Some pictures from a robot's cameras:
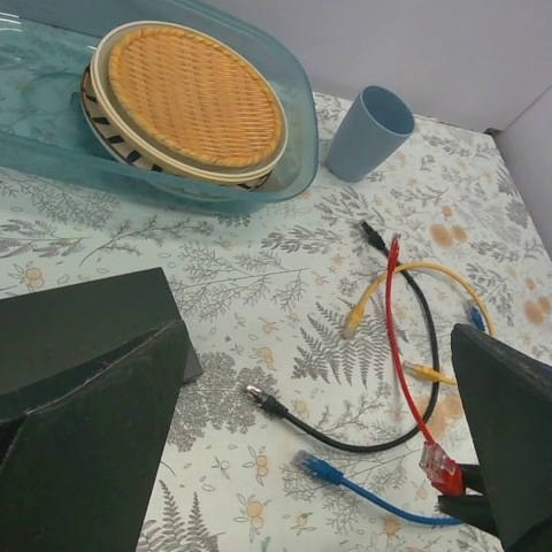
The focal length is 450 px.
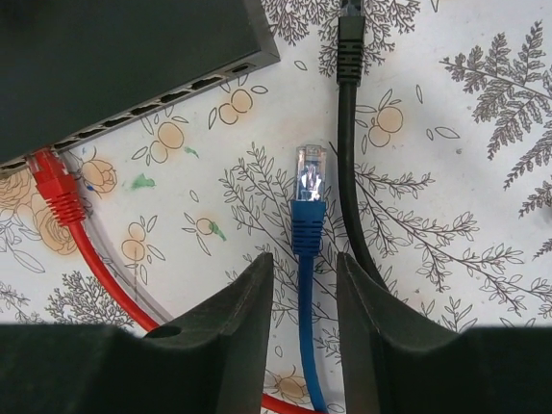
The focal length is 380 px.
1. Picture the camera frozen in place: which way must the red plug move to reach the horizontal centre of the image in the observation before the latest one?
left
